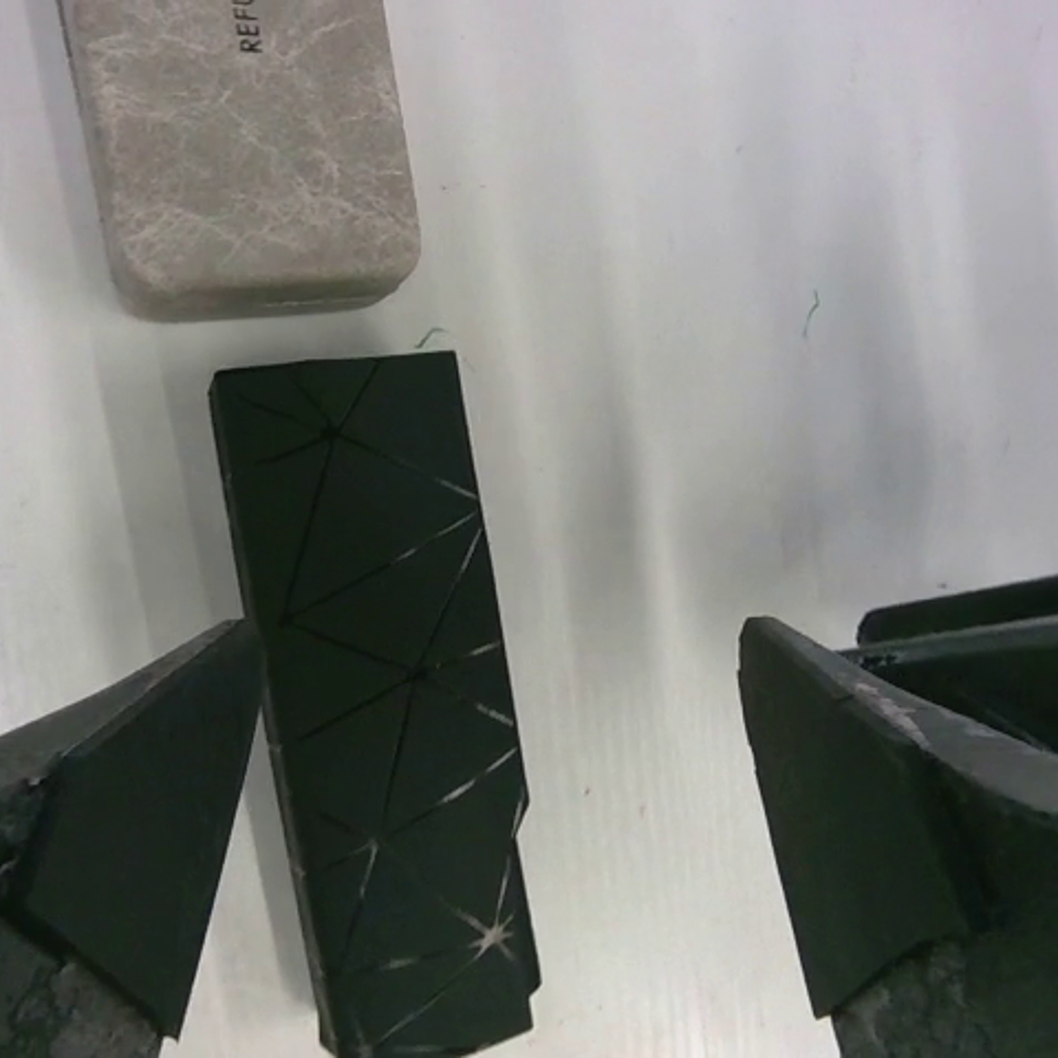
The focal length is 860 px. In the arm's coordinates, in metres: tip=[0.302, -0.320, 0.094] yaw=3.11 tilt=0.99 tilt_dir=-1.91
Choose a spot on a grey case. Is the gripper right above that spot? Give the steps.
Grey case: at (243, 120)
Spot straight below the gripper: (412, 623)
Gap right in the image ≈ -0.037 m
Gap up in the image ≈ 0.106 m
Image right, in the arm's axes = (cos(yaw), sin(yaw)) = (cos(3.11), sin(3.11)) = (-1.000, 0.032)
Image up, in the arm's axes = (-sin(yaw), cos(yaw)) = (-0.032, -1.000)
Move = gap right × image right + gap up × image up = -0.037 × (-1.000, 0.032) + 0.106 × (-0.032, -1.000) = (0.034, -0.107) m
Goal = tip + move = (0.302, -0.320) + (0.034, -0.107) = (0.336, -0.427) m
Distance to move = √(0.034² + (-0.107)²) = 0.112 m
Lined up (within 0.02 m)? 0.112 ≥ 0.02, so no
